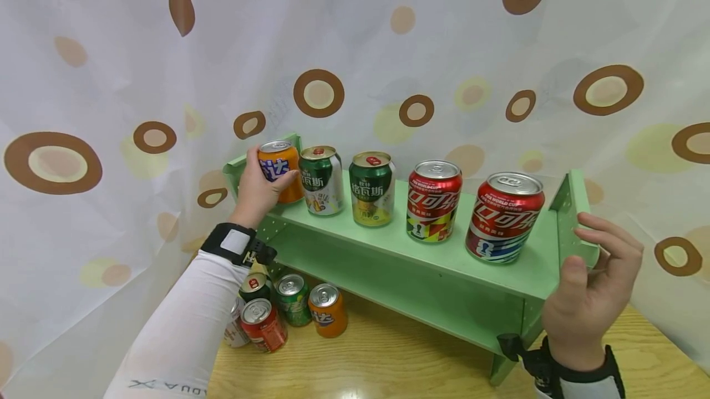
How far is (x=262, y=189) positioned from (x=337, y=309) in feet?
0.903

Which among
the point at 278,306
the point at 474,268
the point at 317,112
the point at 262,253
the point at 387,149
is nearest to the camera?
the point at 474,268

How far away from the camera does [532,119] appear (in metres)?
0.614

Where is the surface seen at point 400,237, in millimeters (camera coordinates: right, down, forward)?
(76, 60, 404)

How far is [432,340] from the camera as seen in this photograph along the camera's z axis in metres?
0.518

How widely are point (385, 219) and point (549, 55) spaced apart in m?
0.491

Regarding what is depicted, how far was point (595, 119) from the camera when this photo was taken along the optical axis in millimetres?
553

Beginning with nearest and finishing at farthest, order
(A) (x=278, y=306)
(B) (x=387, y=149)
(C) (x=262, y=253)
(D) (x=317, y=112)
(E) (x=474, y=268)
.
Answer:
1. (E) (x=474, y=268)
2. (C) (x=262, y=253)
3. (A) (x=278, y=306)
4. (D) (x=317, y=112)
5. (B) (x=387, y=149)

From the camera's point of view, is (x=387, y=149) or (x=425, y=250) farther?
(x=387, y=149)

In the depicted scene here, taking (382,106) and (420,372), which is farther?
(382,106)

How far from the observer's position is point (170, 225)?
60.5cm

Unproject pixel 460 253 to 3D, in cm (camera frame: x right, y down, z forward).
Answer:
(14.9, 7.8, 36.5)

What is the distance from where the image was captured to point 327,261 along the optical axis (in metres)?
0.566

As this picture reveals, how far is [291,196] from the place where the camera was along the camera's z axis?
0.492 metres

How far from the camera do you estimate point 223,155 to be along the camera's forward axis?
58.0 centimetres

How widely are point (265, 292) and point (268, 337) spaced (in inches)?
3.48

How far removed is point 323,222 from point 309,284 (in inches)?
7.19

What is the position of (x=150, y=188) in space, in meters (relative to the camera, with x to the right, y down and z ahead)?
(-0.404, -0.028, 0.559)

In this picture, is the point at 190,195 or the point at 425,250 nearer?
the point at 425,250

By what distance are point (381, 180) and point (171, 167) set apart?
48.9cm

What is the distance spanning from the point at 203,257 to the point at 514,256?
39.4 cm

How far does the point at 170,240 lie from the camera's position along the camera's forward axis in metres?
0.591

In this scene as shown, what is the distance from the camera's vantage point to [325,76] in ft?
1.740
